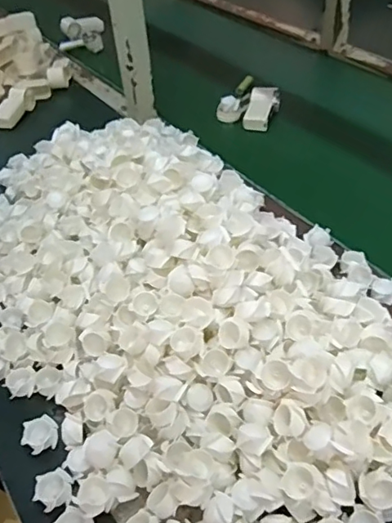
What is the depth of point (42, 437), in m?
0.471
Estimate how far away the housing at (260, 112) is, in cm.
86.2
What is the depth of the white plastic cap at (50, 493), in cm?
44.0
